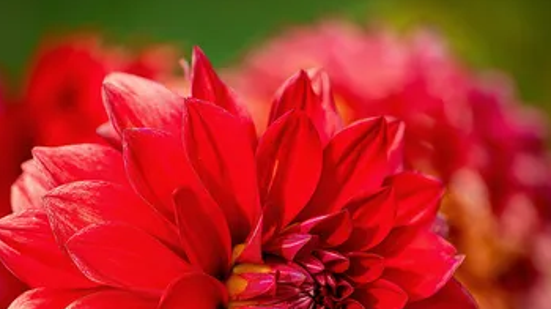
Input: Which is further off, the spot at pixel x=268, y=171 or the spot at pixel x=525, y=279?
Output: the spot at pixel x=525, y=279
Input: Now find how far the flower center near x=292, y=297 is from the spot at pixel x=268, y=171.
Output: 30 millimeters
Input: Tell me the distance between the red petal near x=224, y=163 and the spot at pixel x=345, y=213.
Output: 30 millimeters
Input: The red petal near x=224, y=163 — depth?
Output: 367 millimeters
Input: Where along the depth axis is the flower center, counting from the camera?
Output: 365 millimeters
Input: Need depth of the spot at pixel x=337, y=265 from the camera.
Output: 372 millimeters
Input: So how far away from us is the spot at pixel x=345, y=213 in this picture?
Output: 367 millimeters
